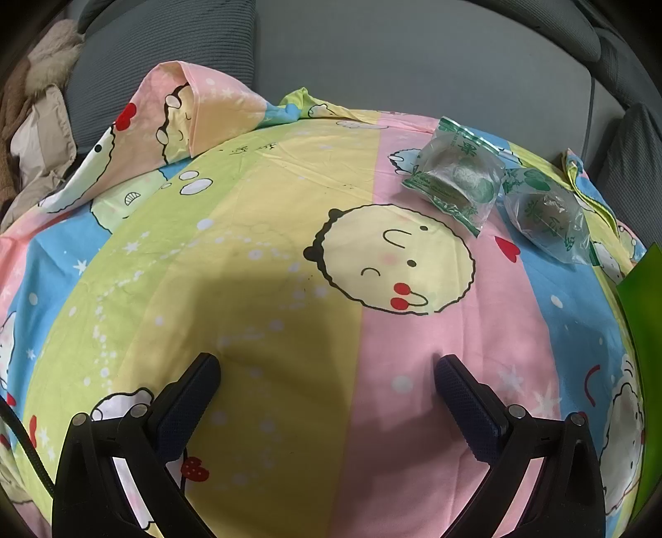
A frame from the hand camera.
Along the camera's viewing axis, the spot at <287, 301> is 5.1in out.
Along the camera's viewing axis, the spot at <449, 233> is 6.5in out.
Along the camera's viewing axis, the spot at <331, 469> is 3.1in out.
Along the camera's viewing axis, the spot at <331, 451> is 3.3in out.
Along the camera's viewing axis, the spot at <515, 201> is 5.3in out.
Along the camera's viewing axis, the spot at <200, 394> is 3.3in out.
